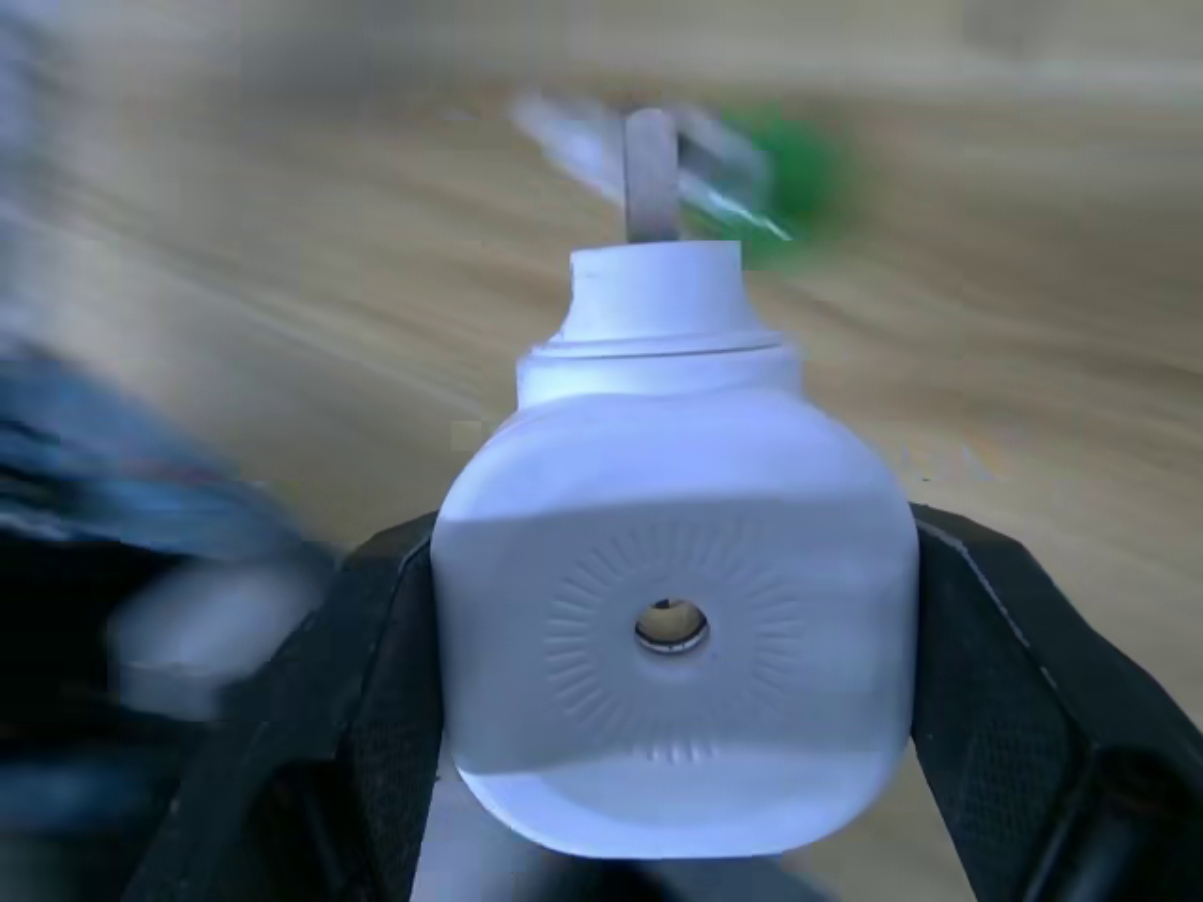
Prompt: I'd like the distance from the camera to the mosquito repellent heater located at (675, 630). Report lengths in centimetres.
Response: Approx. 8.6 centimetres.

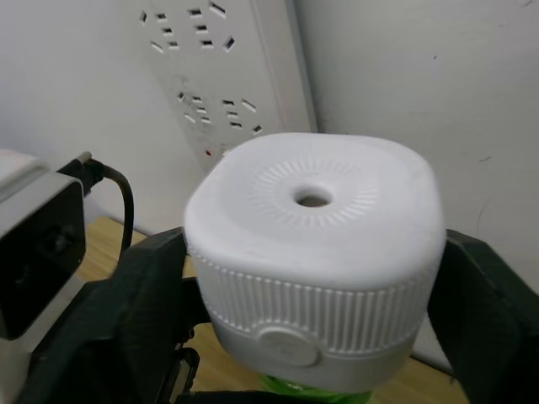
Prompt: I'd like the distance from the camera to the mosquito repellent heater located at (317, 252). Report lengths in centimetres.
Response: Approx. 6.4 centimetres.

